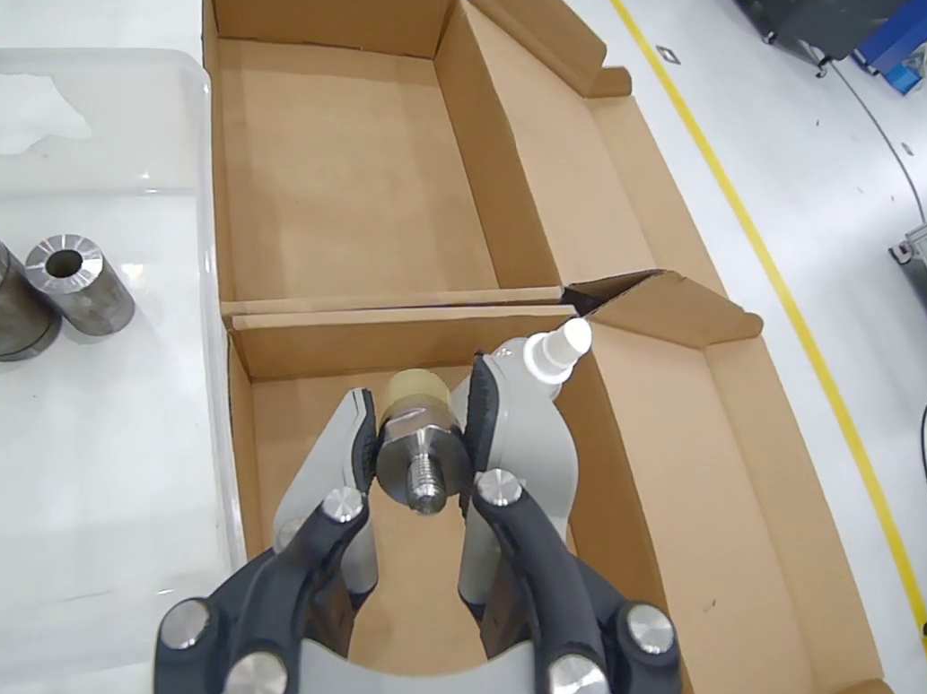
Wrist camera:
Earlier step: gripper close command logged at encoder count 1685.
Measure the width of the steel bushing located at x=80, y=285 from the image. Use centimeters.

3.8 centimetres

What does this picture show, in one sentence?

A robot-style gripper holds a small threaded part above an open box, with another box and a clear bin of metal cylinders nearby.

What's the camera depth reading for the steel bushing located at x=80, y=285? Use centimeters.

22.3 centimetres

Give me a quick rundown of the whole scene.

A two-finger gripper is holding a small metal part with a threaded stud and a yellowish end over an open cardboard box, where a white-capped item also sits. A second open box beyond it looks empty, and a clear plastic bin on the left holds cylindrical metal parts. The floor is pale with a yellow line running across it.

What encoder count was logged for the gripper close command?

The gripper close command was logged at encoder count 1685.

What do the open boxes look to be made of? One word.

Cardboard

